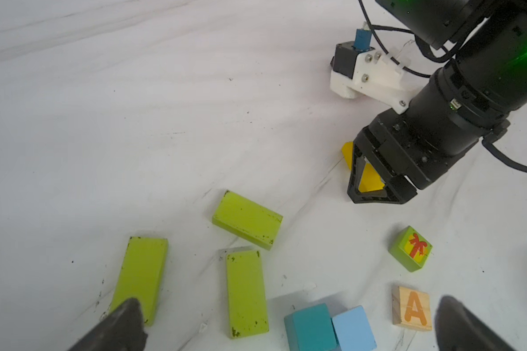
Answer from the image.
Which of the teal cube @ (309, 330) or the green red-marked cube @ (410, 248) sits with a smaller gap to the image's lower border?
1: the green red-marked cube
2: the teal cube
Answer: 2
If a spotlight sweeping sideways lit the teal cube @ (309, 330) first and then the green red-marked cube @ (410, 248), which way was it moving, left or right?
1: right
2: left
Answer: 1
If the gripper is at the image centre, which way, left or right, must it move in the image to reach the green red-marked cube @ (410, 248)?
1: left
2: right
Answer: 2
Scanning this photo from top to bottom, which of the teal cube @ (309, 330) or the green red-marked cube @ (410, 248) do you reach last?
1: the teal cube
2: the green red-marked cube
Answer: 1
